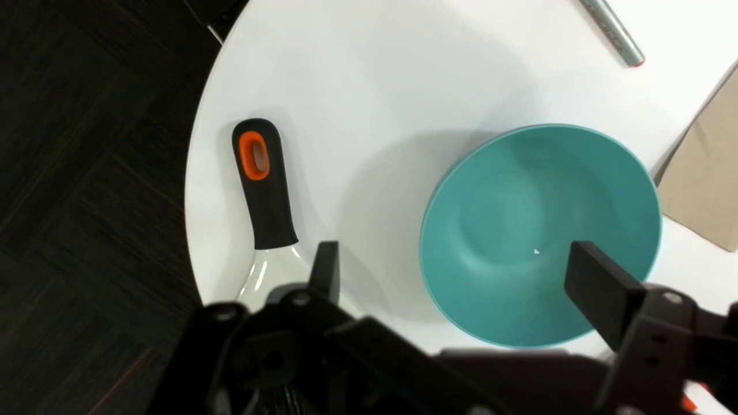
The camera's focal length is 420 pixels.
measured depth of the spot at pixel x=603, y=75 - 34.6 cm
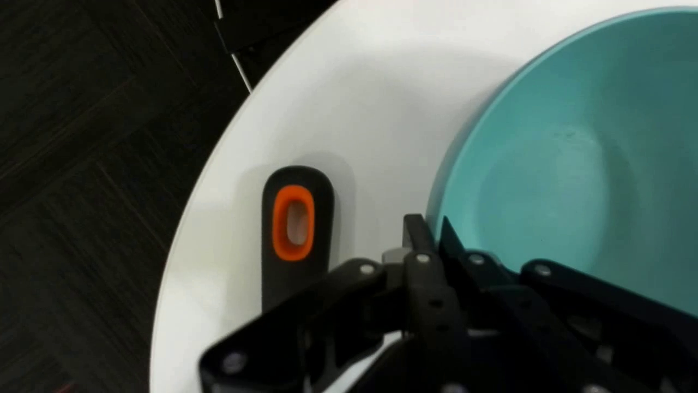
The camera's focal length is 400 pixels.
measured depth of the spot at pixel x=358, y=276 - 11.6 cm
